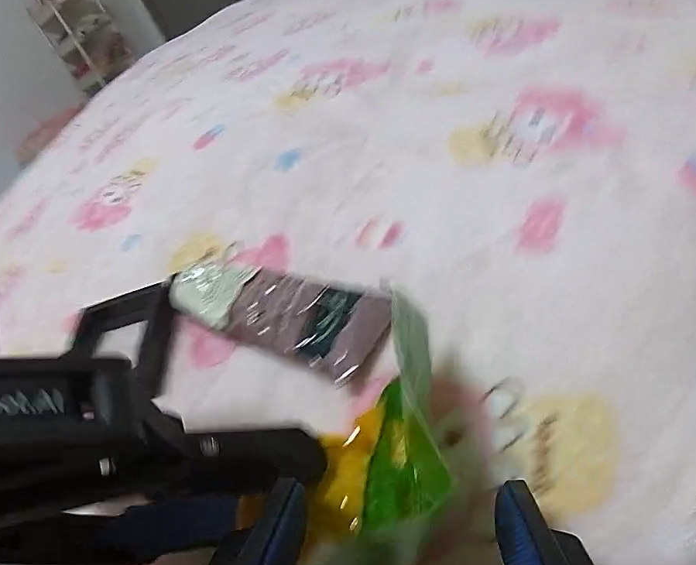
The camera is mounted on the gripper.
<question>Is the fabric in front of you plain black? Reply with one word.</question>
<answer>No</answer>
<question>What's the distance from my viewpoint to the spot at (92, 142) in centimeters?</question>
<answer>around 61 cm</answer>
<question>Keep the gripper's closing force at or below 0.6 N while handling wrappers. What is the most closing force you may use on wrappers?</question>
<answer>0.6 N</answer>
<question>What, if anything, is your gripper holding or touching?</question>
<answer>It seems to be touching a shiny green and yellow wrapper, though it's hard to tell whether it is gripped.</answer>
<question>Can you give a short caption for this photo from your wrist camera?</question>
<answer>Shiny wrappers on a cartoon-print sheet</answer>
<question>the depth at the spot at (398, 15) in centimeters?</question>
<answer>around 47 cm</answer>
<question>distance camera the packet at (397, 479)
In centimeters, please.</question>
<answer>around 12 cm</answer>
